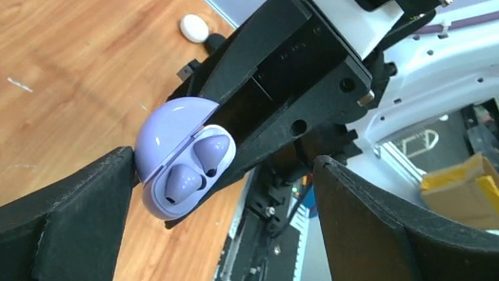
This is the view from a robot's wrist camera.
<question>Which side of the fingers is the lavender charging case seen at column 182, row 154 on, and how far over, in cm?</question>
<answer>left: 1.6 centimeters</answer>
